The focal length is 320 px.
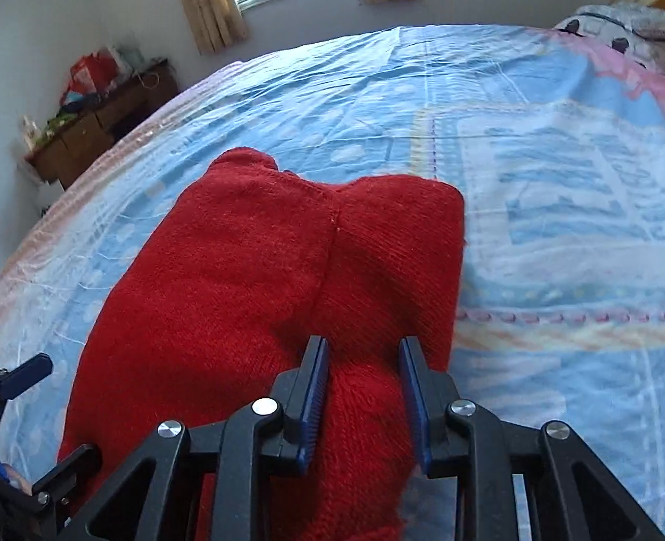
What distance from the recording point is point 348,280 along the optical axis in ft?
0.44

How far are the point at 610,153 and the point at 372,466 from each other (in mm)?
296

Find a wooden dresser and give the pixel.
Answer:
[94, 128]

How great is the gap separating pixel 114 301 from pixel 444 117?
32.0cm

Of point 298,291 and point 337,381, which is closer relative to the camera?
point 337,381

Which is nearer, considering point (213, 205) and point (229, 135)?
point (213, 205)

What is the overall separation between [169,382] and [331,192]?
126 mm

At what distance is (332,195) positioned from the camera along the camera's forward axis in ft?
0.56

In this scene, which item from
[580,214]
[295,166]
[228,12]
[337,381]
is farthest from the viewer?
[228,12]

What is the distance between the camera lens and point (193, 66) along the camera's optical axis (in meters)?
1.80

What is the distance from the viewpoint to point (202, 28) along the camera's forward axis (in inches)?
59.17

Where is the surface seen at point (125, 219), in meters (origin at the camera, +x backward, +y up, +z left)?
(-0.329, 0.060, 0.255)

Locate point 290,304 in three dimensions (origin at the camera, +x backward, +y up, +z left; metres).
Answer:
(-0.133, -0.014, 0.018)

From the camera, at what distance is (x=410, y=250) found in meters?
0.13

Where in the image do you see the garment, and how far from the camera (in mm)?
(266,280), 145 mm

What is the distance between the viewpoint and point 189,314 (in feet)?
0.45

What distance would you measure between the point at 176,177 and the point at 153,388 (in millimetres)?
315

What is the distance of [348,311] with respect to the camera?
0.409 ft

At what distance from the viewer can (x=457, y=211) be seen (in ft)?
0.48
